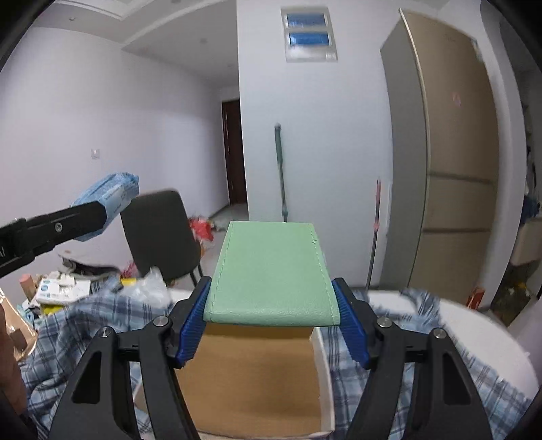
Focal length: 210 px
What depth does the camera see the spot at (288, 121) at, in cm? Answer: 115.2cm.
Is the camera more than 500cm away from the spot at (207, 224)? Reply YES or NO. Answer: NO
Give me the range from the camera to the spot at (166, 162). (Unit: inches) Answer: Close to 88.1in.
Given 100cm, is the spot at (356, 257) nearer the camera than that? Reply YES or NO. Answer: NO
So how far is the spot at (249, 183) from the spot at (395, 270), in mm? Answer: Estimated: 1078mm.
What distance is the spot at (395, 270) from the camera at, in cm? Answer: It's about 107.9cm away.
